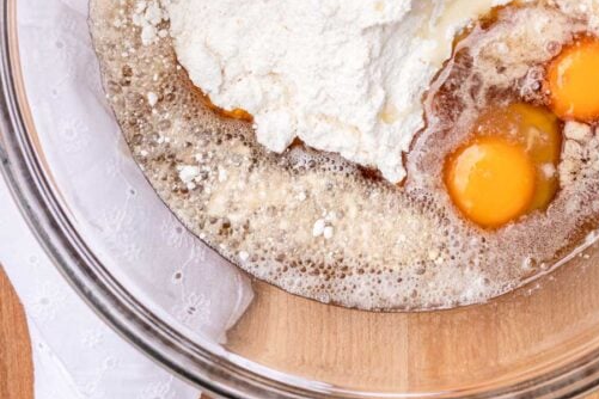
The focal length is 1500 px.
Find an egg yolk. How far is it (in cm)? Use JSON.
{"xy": [532, 141], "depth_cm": 57.8}
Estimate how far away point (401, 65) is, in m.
0.56
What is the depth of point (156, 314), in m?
0.58
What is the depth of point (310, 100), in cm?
55.3
